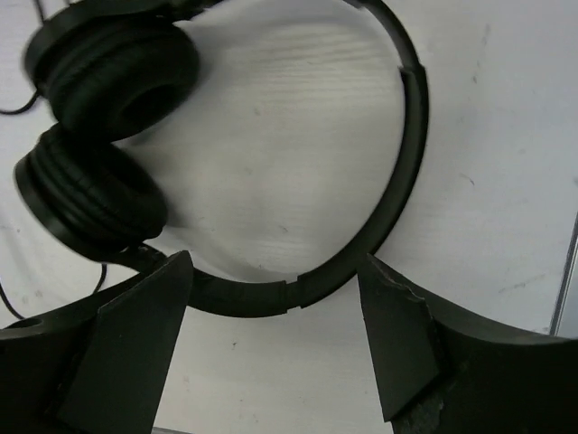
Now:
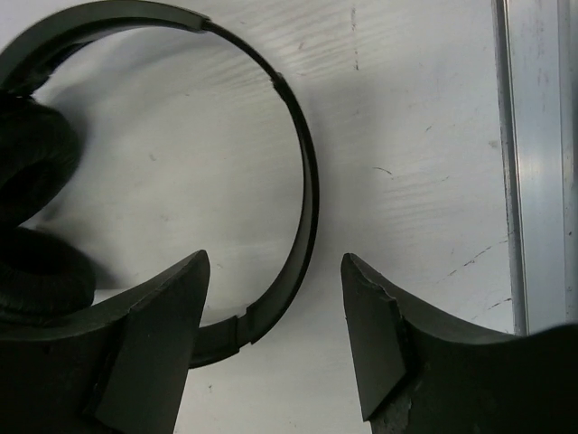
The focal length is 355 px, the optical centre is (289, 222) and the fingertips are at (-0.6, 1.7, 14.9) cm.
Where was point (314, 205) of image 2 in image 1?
[405, 191]
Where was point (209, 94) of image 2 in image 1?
[330, 67]
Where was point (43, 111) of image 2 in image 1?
[188, 39]
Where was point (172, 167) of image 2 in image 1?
[271, 126]
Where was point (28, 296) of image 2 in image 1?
[123, 204]
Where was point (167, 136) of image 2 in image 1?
[277, 96]
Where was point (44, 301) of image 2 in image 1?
[135, 215]
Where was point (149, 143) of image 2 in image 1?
[258, 98]
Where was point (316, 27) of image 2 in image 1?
[449, 33]
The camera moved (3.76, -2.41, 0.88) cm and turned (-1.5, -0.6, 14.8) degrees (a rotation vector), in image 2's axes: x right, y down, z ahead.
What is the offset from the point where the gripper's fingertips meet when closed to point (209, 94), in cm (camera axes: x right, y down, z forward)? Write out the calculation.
Same point in image 1: (330, 67)
Lens distortion: small
Without the rotation = (330, 67) rotated by (1.5, 0.6, -14.8) degrees = (292, 50)
Parallax in x = 292 - 209 = 83 px
Pixels from centre = 292 - 289 = 3 px
Depth = (focal length * move right - pixels from centre * move ahead) / parallax = (355 * 3.76 - 3 * 0.88) / 83 = (1334.8 - 2.64) / 83 = 1332.16 / 83 = 16.1 cm
Right of the camera = (x - centre x) * depth / focal length = (209 - 289) * 16.1 / 355 = -3.6 cm
Down from the camera = (y - centre y) * depth / focal length = (94 - 222) * 16.1 / 355 = -5.8 cm
Offset = (right, down, depth) - fingertips = (-3.6, -5.8, 16.1) - (-0.6, 1.7, 14.9) = (-3.0, -7.5, 1.2) cm
Is that point where the fingertips would close? no
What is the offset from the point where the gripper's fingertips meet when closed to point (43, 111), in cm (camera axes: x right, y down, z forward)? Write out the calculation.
Same point in image 1: (188, 39)
Lens distortion: small
Without the rotation = (188, 39) rotated by (1.5, 0.6, -14.8) degrees = (146, 60)
Parallax in x = 146 - 43 = 103 px
Pixels from centre = 146 - 289 = -143 px
Depth = (focal length * move right - pixels from centre * move ahead) / parallax = (355 * 3.76 - (-143) * 0.88) / 103 = (1334.8 - (-125.84)) / 103 = 1460.64 / 103 = 14.2 cm
Right of the camera: about -10.0 cm
Down from the camera: about -4.5 cm
Offset = (right, down, depth) - fingertips = (-10.0, -4.5, 14.2) - (-0.6, 1.7, 14.9) = (-9.4, -6.2, -0.7) cm
Is that point where the fingertips would close? no
